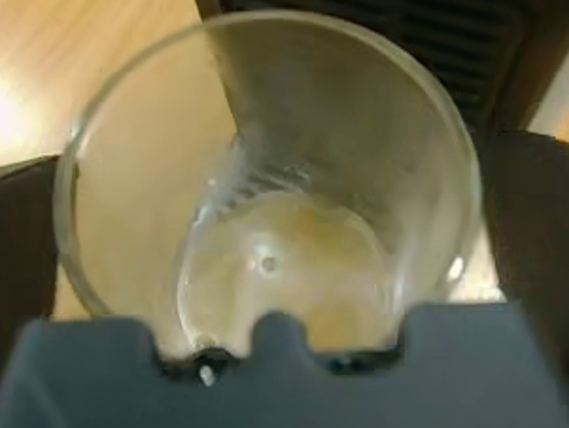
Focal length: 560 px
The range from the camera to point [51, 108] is 240 mm.
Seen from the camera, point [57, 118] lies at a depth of 237 mm.
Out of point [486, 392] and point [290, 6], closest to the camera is point [486, 392].
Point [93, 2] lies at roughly 266 mm from the camera.
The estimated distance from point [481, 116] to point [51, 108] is 183 mm.
